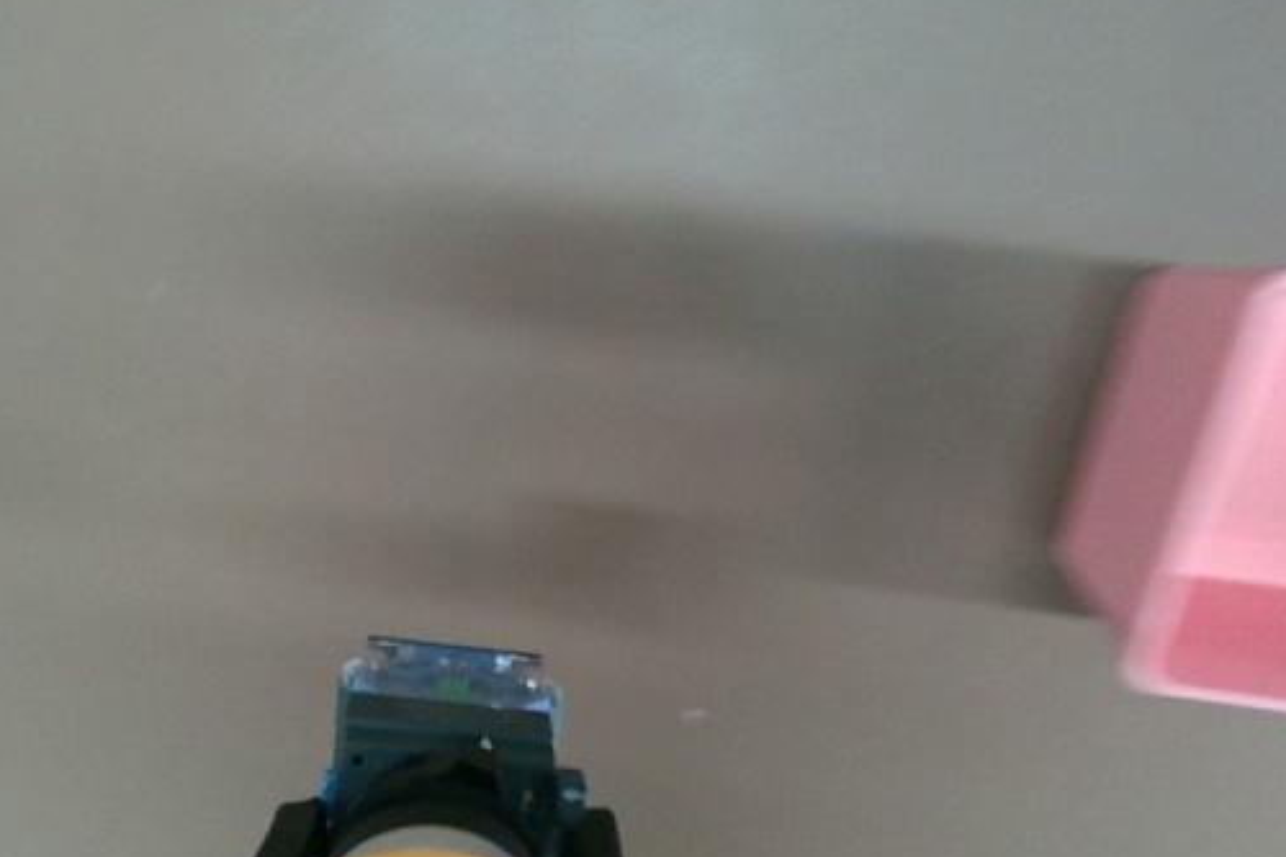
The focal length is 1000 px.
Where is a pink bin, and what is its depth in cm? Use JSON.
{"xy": [1199, 508], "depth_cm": 24.5}
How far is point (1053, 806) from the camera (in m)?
0.35
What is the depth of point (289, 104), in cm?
29.2
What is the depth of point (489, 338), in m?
0.31
